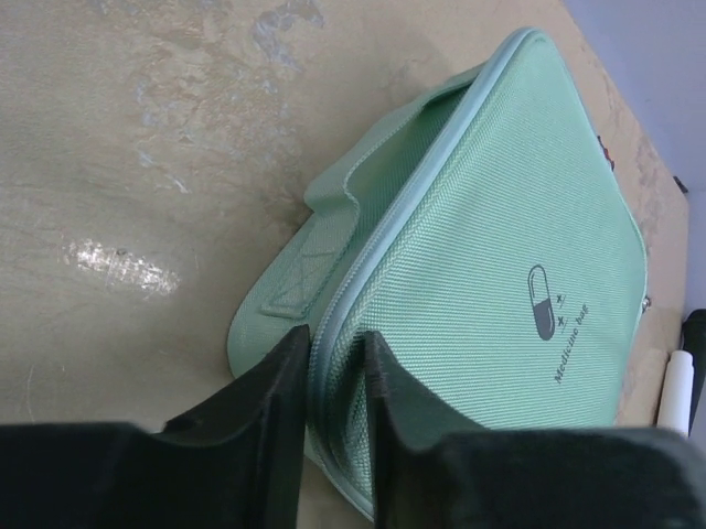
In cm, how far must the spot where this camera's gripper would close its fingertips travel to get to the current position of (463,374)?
5.9

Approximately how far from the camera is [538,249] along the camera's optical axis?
210 millimetres

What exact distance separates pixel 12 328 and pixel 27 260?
25 millimetres

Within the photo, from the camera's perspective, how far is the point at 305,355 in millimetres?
124

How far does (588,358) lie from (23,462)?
26.6 centimetres

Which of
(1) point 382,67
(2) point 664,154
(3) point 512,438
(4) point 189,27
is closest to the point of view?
(3) point 512,438

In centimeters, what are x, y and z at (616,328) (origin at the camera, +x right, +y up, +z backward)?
(16.2, -3.9, -27.0)

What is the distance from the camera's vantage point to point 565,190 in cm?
22.8

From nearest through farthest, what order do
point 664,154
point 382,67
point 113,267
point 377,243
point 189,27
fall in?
1. point 377,243
2. point 113,267
3. point 189,27
4. point 382,67
5. point 664,154

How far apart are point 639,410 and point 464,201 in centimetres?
53.0

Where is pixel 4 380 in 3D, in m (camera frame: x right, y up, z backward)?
(-0.127, -0.040, -0.152)

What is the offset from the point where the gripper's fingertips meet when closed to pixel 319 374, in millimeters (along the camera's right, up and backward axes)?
(-4, -8, 19)

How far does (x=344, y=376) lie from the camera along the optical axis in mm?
132

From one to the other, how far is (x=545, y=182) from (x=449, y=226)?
0.263ft

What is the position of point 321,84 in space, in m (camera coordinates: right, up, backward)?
(-0.022, 0.106, -0.247)

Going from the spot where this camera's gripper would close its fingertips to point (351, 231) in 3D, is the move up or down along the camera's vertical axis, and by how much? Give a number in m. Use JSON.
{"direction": "up", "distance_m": 0.038}

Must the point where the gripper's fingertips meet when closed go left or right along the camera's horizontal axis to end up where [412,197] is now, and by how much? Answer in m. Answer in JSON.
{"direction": "right", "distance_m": 0.027}

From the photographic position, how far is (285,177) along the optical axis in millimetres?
229

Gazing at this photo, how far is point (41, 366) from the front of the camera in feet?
0.52

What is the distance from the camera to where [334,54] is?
25.5 centimetres

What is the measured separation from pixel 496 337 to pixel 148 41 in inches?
7.95

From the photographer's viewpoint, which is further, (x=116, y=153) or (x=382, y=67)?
(x=382, y=67)

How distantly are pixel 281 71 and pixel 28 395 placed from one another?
188mm

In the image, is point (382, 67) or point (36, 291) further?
point (382, 67)

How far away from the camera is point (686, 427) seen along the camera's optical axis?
552mm

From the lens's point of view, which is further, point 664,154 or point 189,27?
point 664,154

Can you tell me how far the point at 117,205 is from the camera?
0.582 ft
